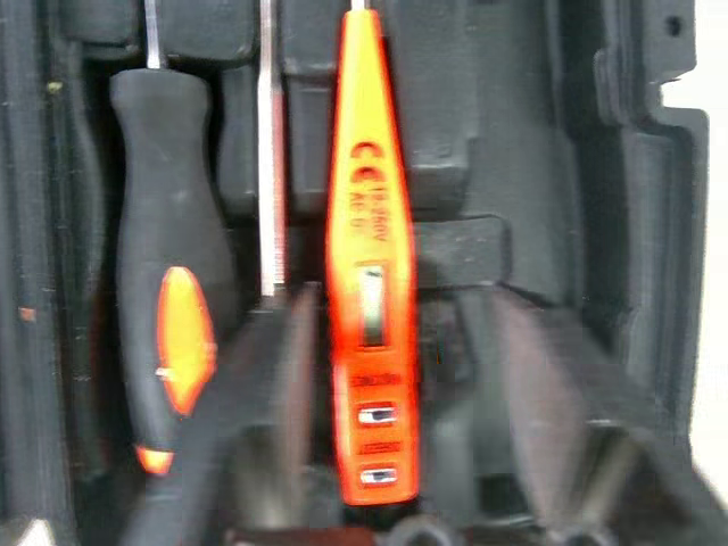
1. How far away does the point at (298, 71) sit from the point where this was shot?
The point at (298, 71) has a depth from the camera of 0.091m.
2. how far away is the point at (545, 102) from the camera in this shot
The estimated depth of the point at (545, 102) from the camera is 0.115m.
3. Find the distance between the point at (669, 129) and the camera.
The depth of the point at (669, 129) is 0.099m.
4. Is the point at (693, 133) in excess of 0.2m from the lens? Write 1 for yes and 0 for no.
0
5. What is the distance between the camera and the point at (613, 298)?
The point at (613, 298) is at a depth of 0.110m.
